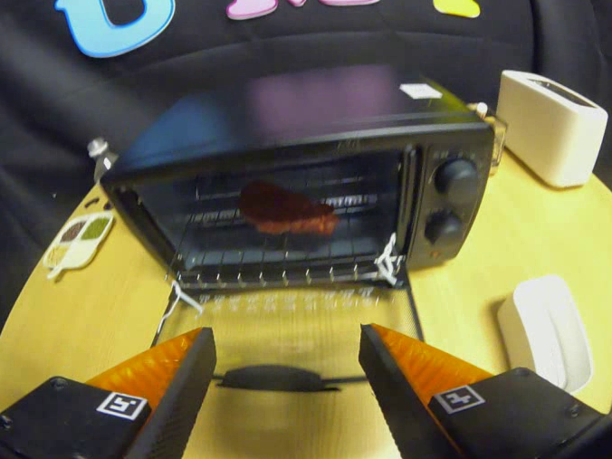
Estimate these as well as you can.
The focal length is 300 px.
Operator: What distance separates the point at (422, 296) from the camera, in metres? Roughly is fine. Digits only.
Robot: 0.28
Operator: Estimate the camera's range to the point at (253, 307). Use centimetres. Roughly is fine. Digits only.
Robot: 30
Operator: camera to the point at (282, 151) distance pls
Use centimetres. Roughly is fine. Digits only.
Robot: 18
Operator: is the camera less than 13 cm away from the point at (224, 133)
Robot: no
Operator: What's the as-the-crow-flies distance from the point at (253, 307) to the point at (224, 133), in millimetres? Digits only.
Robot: 198
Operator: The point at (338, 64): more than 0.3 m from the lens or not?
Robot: yes
